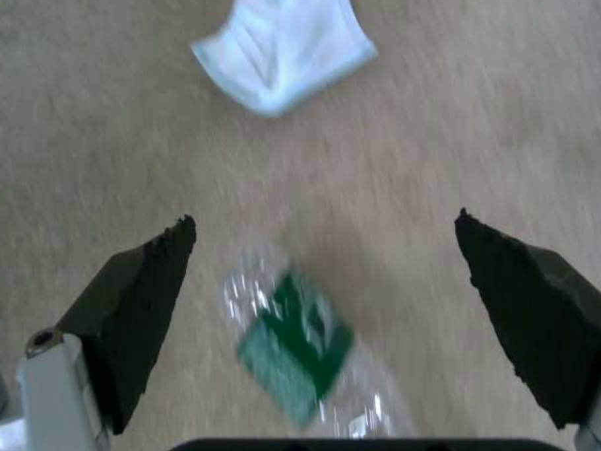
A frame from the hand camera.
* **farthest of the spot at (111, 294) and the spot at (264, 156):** The spot at (264, 156)
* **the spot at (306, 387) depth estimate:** 18 centimetres
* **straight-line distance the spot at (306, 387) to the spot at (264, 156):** 13 centimetres
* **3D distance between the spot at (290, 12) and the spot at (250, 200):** 11 centimetres
